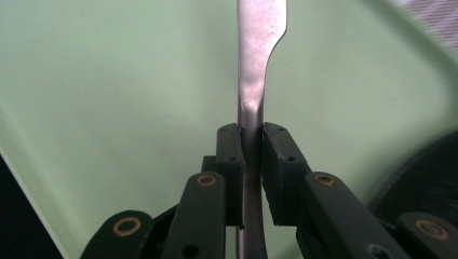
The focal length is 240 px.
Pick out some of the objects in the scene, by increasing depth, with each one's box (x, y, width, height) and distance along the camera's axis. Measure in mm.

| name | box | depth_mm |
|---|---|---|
| black round object | [369, 132, 89, 96] | 131 |
| light green tray | [0, 0, 458, 258] | 175 |

